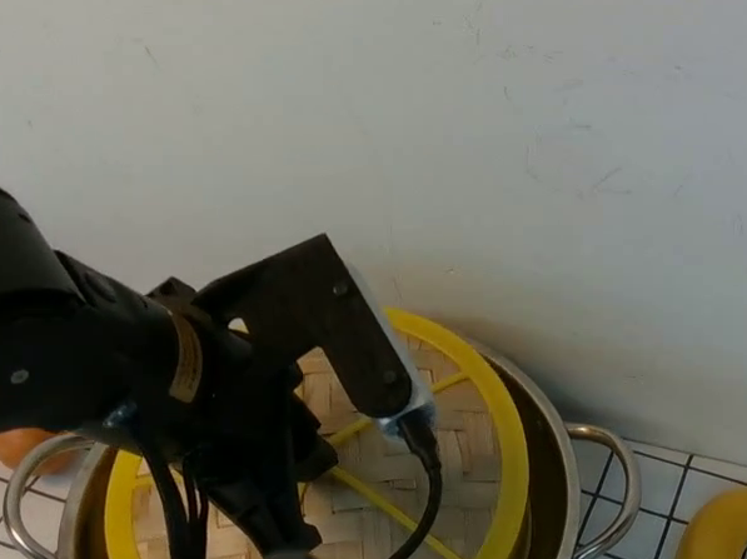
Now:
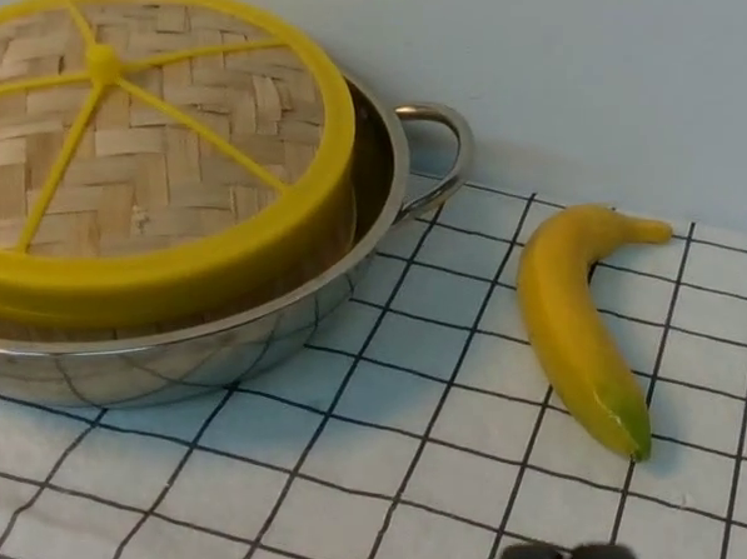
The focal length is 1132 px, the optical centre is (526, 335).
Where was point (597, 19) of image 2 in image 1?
out of view
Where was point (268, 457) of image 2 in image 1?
out of view
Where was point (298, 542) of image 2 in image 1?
out of view
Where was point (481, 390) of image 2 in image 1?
out of view
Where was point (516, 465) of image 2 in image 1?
out of view
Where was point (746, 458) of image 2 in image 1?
out of view
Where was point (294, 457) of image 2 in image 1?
out of view
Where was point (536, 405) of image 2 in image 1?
out of view
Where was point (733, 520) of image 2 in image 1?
out of view
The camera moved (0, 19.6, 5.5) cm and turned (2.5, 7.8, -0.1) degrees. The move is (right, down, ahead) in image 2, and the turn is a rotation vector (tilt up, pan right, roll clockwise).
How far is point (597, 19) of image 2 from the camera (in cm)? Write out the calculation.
In image 1: out of view, so can't triangulate
Depth ≈ 60.5 cm
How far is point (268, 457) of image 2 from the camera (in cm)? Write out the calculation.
In image 1: out of view, so can't triangulate
Depth ≈ 51.0 cm
